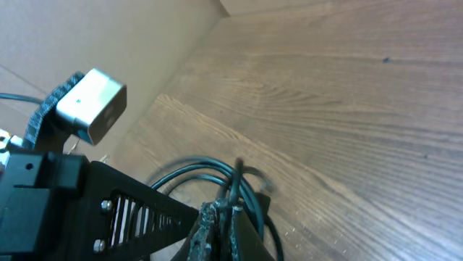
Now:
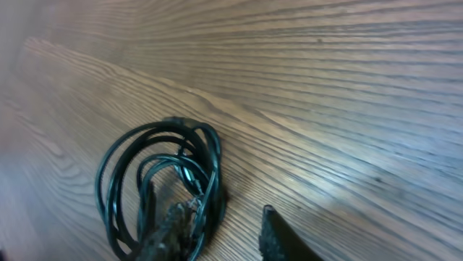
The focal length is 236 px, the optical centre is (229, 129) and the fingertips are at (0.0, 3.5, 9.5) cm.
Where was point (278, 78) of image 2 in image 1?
[386, 177]
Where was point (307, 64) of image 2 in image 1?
[413, 172]
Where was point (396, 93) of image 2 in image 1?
out of view
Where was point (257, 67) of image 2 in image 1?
[368, 164]
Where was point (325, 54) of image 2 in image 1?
[431, 167]
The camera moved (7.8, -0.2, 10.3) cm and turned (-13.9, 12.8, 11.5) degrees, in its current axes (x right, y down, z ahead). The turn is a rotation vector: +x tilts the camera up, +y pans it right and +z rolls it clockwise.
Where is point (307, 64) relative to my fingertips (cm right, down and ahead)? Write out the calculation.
In image 1: (413, 172)
Lens distortion: small, but the parallax is too slight for a reliable depth
Estimated depth ≈ 19.8 cm
Right of the camera = (x − centre x) × depth ÷ focal length = (307 − 229) × 19.8 ÷ 236 = 6.5 cm
Down from the camera = (y − centre y) × depth ÷ focal length = (64 − 129) × 19.8 ÷ 236 = -5.5 cm
Offset = (right, down, depth) − fingertips = (6.5, -5.5, 19.8) − (0.0, 3.5, 9.5) = (6.5, -9.0, 10.3) cm
Between the fingers? no
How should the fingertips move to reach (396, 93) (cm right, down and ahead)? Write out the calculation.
In image 1: out of view, so can't triangulate
Estimated depth ≈ 15.9 cm
Right of the camera ≈ 11.4 cm
Down from the camera ≈ -2.4 cm
Offset = (right, down, depth) − fingertips = (11.4, -2.4, 15.9) − (0.0, 3.5, 9.5) = (11.4, -5.9, 6.4) cm
Between the fingers? no
